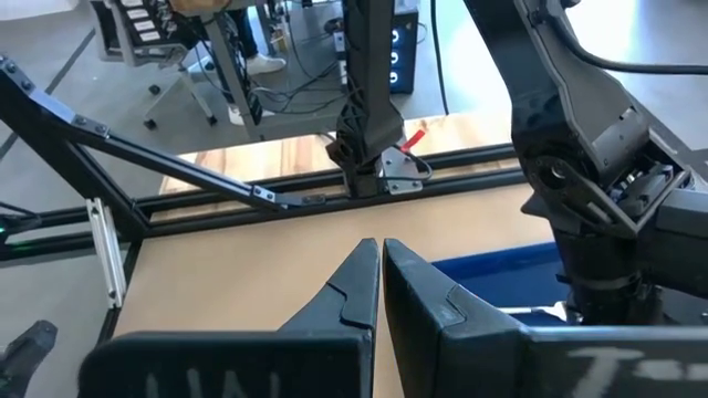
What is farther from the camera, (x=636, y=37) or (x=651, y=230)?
(x=636, y=37)

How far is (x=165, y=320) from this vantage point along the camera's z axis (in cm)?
47.5

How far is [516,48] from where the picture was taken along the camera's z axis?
0.768 ft

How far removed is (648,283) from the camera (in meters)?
0.26

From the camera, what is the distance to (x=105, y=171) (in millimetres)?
476

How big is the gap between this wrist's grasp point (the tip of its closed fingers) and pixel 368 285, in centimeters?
3.6

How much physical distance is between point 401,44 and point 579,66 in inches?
73.25

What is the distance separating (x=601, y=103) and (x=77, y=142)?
20.42 inches

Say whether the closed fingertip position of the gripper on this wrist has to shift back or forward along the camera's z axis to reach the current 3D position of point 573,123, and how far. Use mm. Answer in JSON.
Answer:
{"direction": "forward", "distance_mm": 113}

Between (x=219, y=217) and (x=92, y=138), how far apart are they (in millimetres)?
202

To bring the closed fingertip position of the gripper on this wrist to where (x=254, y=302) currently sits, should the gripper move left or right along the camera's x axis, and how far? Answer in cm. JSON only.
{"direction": "left", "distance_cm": 13.9}

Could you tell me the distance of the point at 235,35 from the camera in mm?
1472

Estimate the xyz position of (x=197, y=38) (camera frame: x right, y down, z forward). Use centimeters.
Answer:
(-65.0, -67.4, 150.8)

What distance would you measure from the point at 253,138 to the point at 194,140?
528 millimetres

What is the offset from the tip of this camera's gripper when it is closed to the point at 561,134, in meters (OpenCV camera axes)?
(0.123, -0.059, 0.118)

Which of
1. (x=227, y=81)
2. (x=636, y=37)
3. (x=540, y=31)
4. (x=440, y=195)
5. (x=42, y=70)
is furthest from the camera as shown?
(x=42, y=70)

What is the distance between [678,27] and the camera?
2.24 metres

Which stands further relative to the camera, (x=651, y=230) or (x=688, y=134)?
(x=688, y=134)

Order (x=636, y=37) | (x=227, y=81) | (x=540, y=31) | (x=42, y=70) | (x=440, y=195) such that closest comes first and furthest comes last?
(x=540, y=31) < (x=440, y=195) < (x=227, y=81) < (x=636, y=37) < (x=42, y=70)

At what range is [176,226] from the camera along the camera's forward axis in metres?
0.56

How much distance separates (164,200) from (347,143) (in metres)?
0.34

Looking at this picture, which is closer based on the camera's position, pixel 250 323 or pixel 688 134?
pixel 250 323

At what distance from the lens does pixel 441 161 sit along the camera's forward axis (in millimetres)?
578

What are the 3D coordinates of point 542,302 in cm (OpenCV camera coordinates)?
(23.1, 12.7, 43.3)

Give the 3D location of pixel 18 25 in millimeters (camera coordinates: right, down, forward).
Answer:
(-3427, -1766, 3675)

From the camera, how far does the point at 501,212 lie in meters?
0.53

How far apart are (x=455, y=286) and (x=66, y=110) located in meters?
0.49
